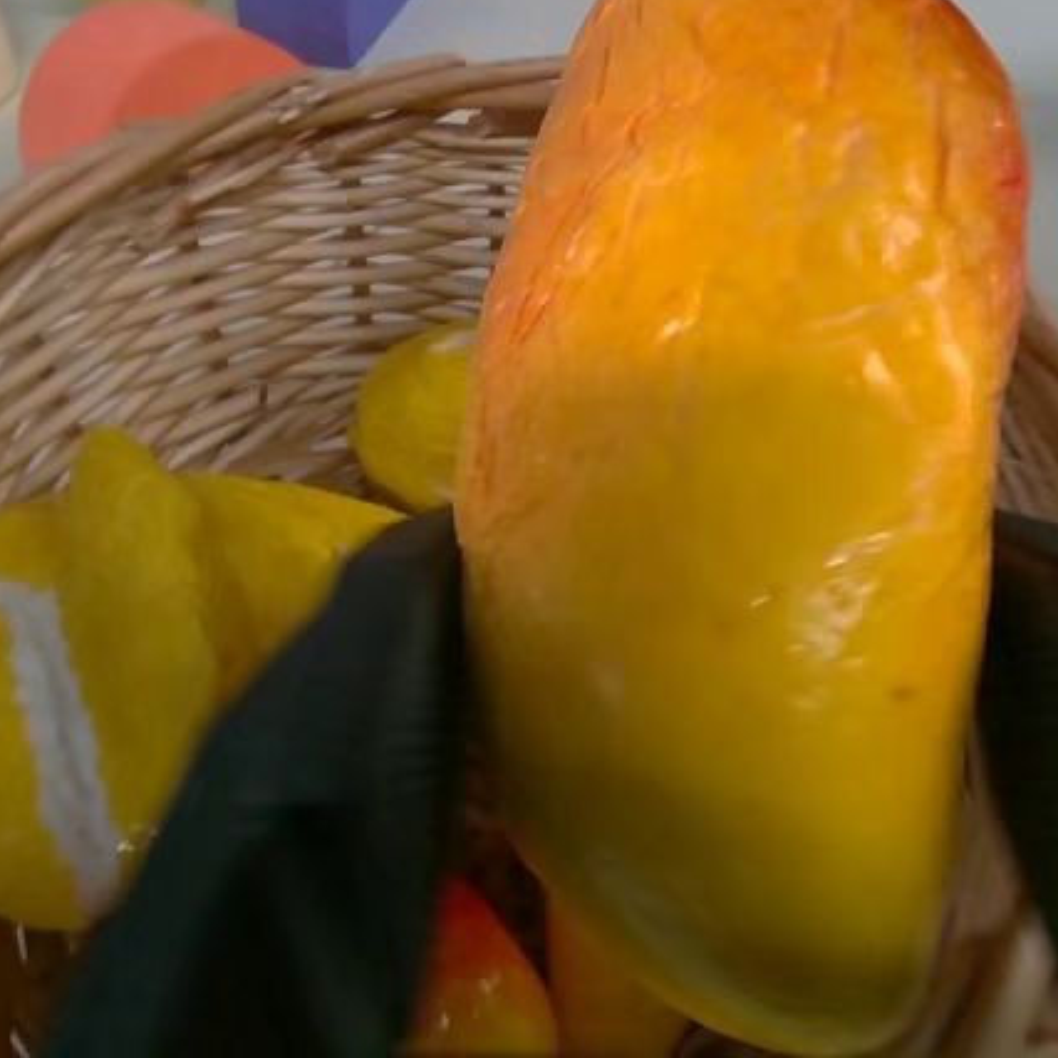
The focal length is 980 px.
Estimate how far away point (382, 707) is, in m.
0.064
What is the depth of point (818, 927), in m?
0.070
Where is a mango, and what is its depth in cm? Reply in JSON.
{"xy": [759, 291], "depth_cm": 6.7}
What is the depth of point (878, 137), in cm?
7.2
